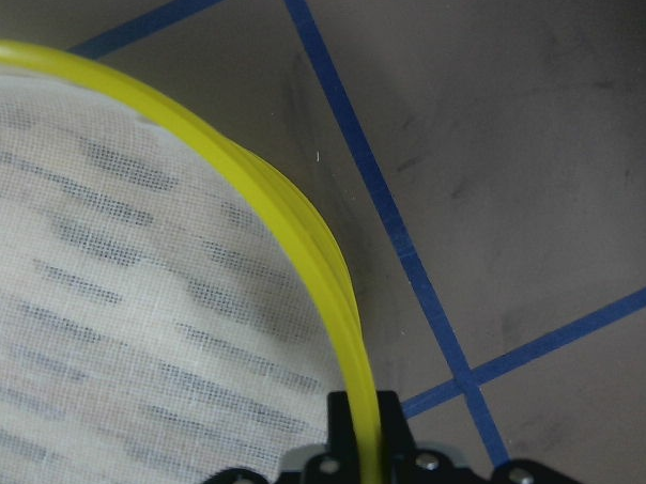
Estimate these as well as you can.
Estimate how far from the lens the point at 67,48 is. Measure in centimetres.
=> about 24.5 cm
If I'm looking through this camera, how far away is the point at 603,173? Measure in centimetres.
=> about 26.0 cm
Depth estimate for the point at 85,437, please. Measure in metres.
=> about 0.166 m
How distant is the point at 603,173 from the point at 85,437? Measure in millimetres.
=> about 268 mm
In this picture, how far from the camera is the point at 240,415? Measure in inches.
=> about 6.5 in
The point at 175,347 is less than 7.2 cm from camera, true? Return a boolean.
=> false
